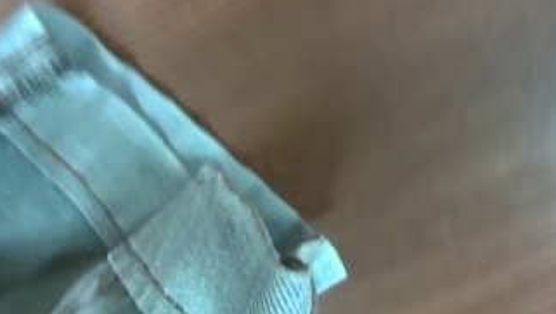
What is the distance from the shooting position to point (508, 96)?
17.2 cm

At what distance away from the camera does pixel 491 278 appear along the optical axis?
0.191 meters

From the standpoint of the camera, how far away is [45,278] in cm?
17.6

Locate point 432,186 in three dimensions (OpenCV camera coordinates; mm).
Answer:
(49, 10, 181)

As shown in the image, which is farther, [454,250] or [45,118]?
[454,250]

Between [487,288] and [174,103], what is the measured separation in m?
0.122

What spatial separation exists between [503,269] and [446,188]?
37 mm

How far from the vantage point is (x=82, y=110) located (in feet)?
0.531

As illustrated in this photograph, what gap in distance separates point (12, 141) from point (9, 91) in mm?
15

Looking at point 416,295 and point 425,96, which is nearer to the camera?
point 425,96

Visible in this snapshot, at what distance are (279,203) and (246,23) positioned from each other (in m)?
0.057

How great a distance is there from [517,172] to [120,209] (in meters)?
0.125

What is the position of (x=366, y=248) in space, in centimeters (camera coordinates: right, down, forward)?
(2.9, 3.1, 18.7)

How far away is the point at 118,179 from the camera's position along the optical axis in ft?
0.551

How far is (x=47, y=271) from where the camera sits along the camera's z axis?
17.7 cm

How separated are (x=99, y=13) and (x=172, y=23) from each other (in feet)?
0.070

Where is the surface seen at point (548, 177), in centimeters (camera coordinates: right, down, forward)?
(8.6, 0.7, 18.0)

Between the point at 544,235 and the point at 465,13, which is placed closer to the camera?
the point at 465,13

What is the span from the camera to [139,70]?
0.169 metres

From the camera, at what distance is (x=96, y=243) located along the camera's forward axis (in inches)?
6.76

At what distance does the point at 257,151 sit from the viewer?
17.7 centimetres
